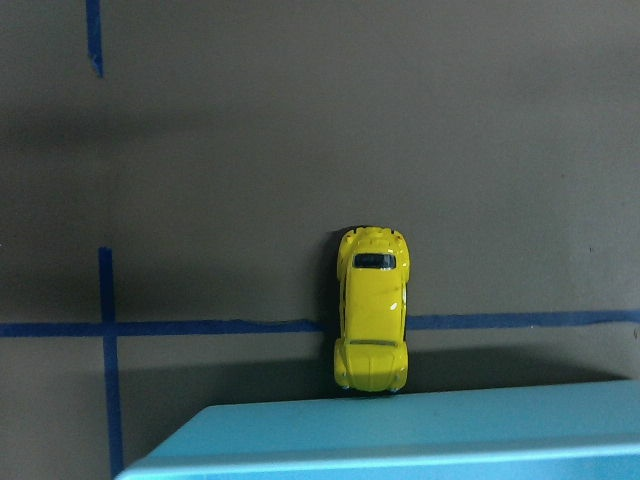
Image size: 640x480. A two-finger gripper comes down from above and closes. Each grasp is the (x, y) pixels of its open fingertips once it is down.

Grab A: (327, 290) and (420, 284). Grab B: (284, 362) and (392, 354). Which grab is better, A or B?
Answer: A

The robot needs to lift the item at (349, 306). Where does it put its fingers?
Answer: [[325, 303], [420, 306]]

